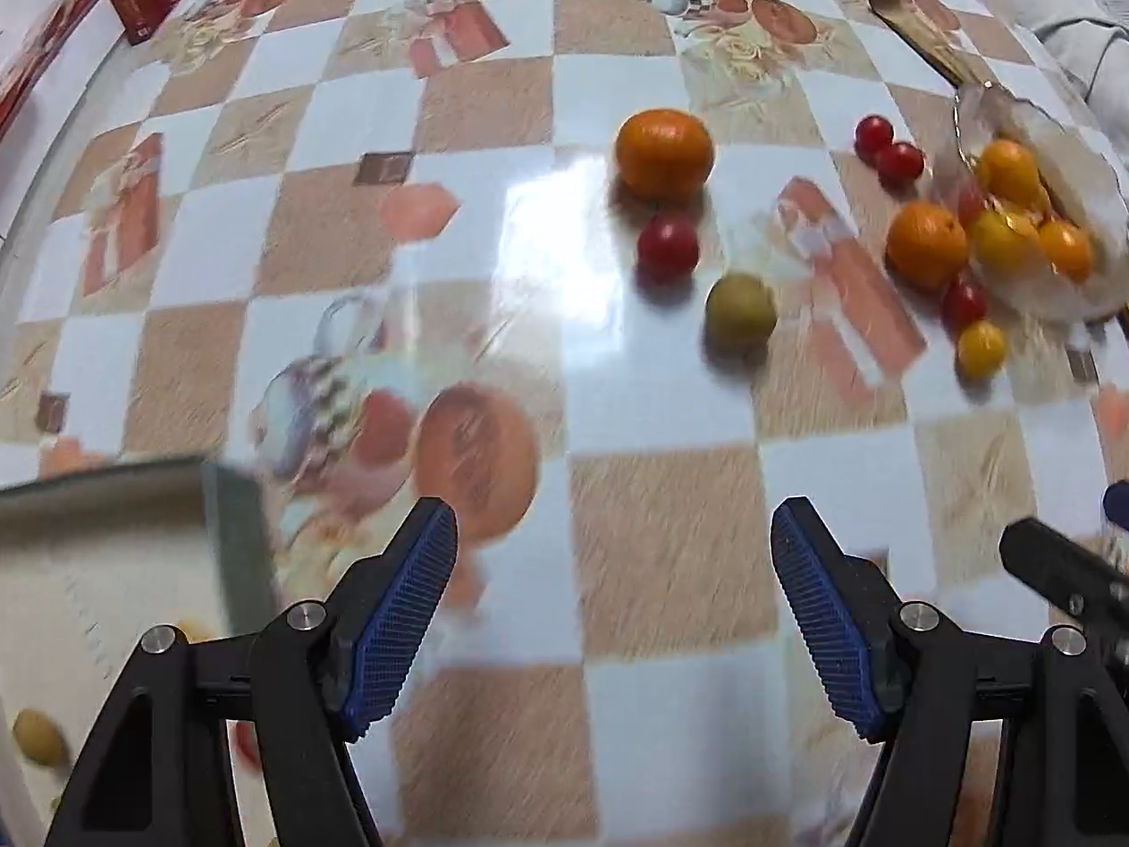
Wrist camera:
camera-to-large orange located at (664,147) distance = 19.0 centimeters
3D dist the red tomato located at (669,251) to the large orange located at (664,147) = 4.1 centimeters
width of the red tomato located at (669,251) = 2.2 centimeters
